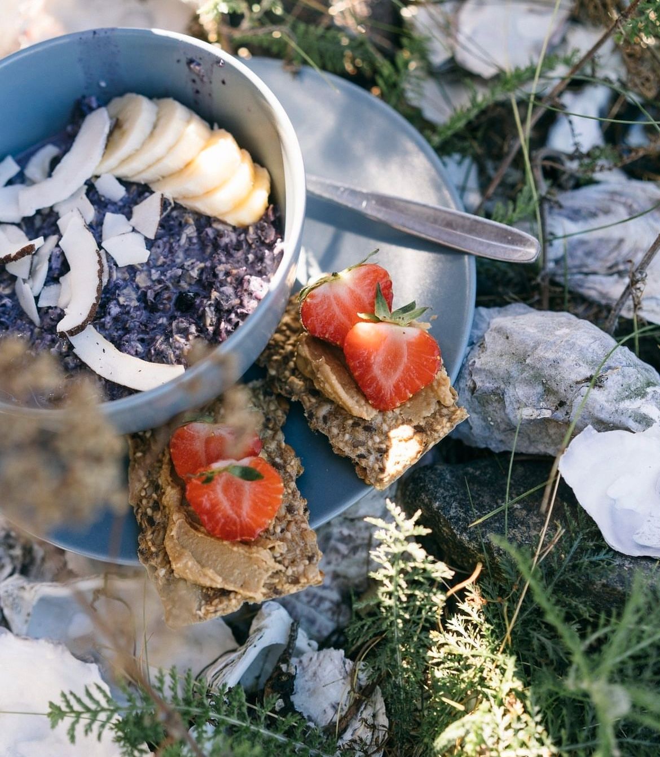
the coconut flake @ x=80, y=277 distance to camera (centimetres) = 43.7
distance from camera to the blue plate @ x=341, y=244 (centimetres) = 47.9
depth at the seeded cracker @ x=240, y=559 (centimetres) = 43.0
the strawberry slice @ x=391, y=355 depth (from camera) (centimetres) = 43.2
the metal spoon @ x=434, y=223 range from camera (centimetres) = 47.0
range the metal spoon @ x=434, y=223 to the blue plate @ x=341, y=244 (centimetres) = 4.3
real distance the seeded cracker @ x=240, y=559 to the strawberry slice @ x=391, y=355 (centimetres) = 10.2
